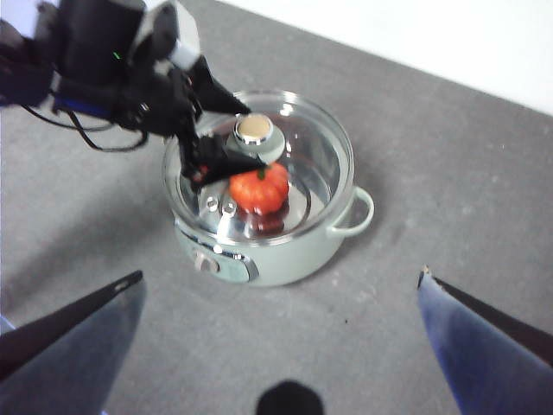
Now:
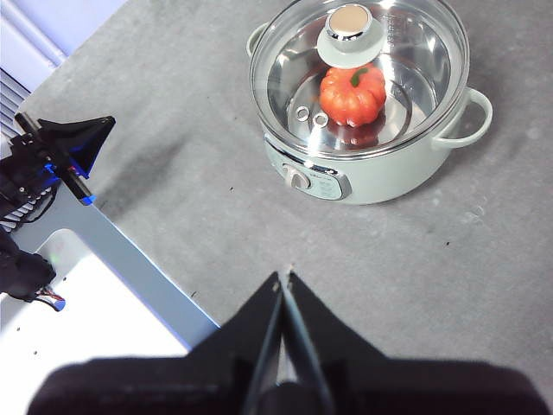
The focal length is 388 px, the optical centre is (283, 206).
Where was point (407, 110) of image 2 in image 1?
[307, 201]
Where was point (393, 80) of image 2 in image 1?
[295, 175]
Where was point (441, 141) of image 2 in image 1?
[334, 230]
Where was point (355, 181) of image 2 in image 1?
[261, 265]
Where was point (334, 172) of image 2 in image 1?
[242, 257]
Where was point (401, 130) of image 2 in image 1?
[302, 218]
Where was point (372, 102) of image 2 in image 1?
[277, 193]
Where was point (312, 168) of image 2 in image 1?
[221, 253]
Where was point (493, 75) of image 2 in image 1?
[376, 174]
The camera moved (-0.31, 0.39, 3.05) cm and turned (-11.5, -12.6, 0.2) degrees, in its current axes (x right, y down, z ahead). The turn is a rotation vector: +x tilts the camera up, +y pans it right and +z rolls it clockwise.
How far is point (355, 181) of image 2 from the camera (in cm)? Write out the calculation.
Match in image 1: (261, 265)
Lens distortion: small
Corrected for the turn = (261, 265) rotated by (11.5, 12.6, -0.2) degrees = (347, 187)
Parallax in x = 347 - 355 = -8 px, too small to triangulate
Depth ≈ 43.0 cm
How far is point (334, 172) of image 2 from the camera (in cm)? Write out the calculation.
Match in image 1: (242, 257)
Lens distortion: small
Corrected for the turn = (242, 257) rotated by (11.5, 12.6, -0.2) degrees = (328, 178)
Parallax in x = 328 - 334 = -6 px, too small to triangulate
Depth ≈ 41.7 cm
